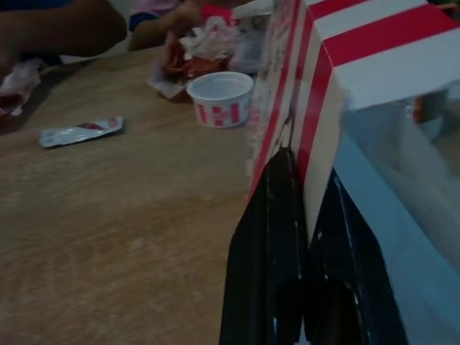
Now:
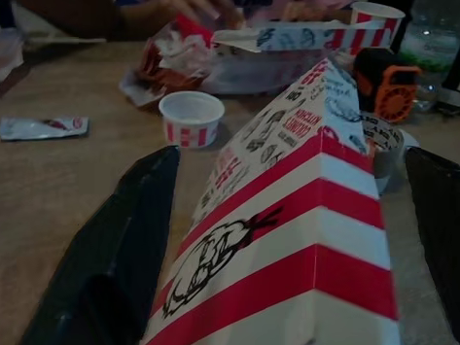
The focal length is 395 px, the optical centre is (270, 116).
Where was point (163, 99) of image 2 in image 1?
[191, 83]
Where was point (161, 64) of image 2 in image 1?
[187, 57]
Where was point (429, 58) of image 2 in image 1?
out of view
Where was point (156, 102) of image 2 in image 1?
[185, 89]
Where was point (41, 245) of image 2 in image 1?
[88, 233]
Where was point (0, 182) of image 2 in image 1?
[45, 184]
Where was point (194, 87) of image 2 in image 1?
[220, 69]
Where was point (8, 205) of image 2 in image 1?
[54, 203]
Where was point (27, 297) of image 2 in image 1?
[79, 282]
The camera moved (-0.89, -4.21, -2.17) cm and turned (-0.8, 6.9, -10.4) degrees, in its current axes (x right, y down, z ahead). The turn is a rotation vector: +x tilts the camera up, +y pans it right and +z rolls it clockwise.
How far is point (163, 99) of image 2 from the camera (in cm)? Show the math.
In image 1: (191, 83)
Lens distortion: small
Corrected for the turn = (191, 83) rotated by (0.8, -6.9, 10.4) degrees = (148, 58)
Parallax in y = 58 - 99 = -41 px
Pixels from centre = 58 - 116 = -58 px
Depth = (focal length · move down - pixels from centre · move ahead) / parallax = (395 · (-4.21) - (-58) · (-2.17)) / (-41) = (-1662.95 - 125.86) / (-41) = -1788.81 / (-41) = 43.6 cm
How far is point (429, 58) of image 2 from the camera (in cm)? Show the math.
In image 1: out of view, so can't triangulate
Estimated depth ≈ 56.2 cm
